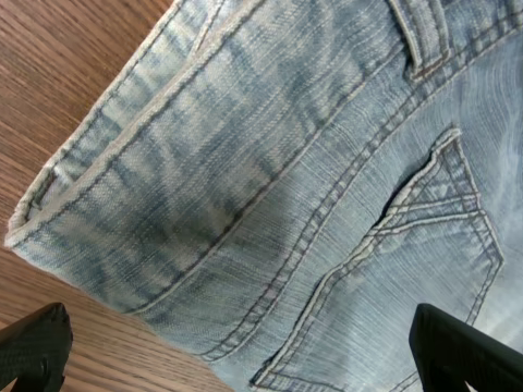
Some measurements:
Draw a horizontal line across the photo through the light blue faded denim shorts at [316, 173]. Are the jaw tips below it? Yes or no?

Yes.

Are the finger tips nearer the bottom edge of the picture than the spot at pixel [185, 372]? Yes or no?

No.

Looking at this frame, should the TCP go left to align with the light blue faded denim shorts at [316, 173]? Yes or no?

No.

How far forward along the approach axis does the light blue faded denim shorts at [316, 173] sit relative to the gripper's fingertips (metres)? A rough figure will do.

Still 0.08 m.

